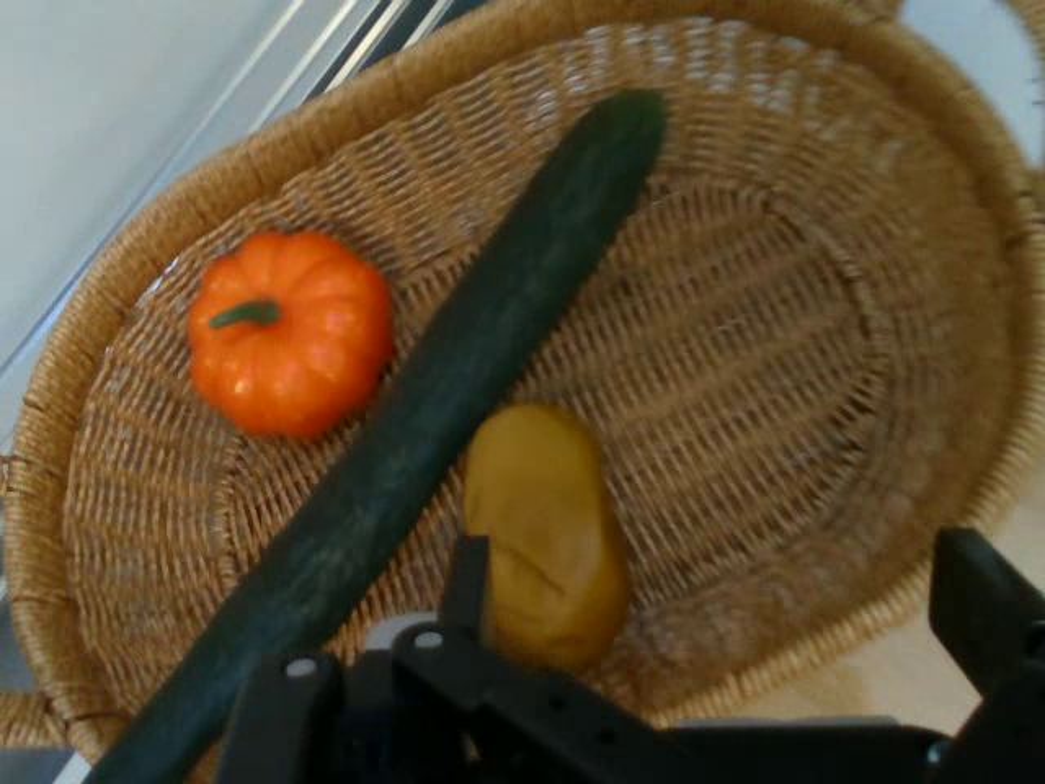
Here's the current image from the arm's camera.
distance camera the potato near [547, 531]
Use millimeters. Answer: ~314 mm
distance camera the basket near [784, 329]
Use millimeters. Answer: ~376 mm
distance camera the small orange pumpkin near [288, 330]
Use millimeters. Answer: ~372 mm
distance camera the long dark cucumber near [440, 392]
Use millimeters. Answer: ~348 mm
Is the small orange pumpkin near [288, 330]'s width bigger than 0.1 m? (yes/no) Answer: No
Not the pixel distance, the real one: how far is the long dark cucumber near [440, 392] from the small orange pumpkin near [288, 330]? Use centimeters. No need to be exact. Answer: ~7 cm
